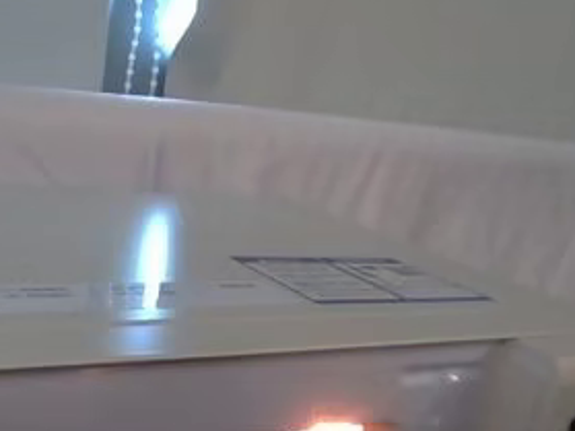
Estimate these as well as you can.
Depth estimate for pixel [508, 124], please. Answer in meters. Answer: Depth: 1.028 meters.
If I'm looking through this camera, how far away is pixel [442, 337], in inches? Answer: That's 11.1 inches.
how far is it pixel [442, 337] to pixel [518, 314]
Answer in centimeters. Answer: Best guess: 6.0 centimeters.
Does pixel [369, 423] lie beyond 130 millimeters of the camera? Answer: yes
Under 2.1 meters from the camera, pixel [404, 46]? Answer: yes
